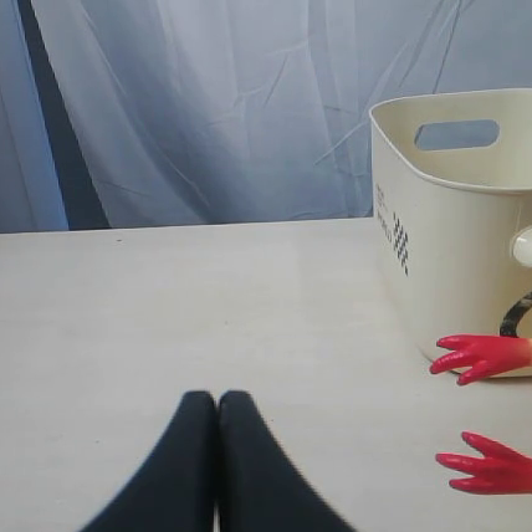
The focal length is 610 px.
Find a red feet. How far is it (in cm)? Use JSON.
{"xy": [505, 471], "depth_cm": 24.8}
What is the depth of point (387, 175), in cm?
47.2
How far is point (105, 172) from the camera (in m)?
0.987
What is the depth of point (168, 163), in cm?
93.4
